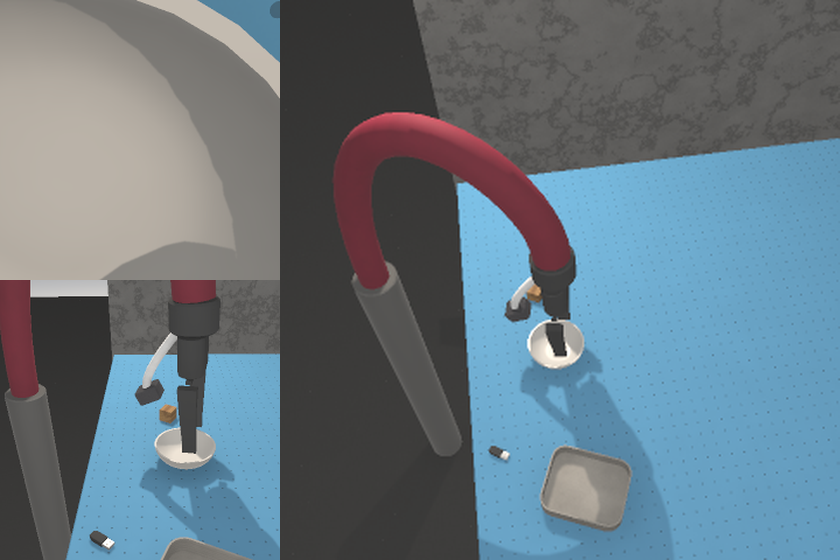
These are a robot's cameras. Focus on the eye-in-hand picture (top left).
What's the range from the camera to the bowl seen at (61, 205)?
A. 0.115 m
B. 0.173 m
A
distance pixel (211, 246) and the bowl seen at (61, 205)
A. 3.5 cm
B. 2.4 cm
A
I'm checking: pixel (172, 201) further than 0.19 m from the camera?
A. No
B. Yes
A
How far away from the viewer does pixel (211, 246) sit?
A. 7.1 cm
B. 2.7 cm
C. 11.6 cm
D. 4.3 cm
C
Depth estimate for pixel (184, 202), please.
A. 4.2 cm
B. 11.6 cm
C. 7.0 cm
B
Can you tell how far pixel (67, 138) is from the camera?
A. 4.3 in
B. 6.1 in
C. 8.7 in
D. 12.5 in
A
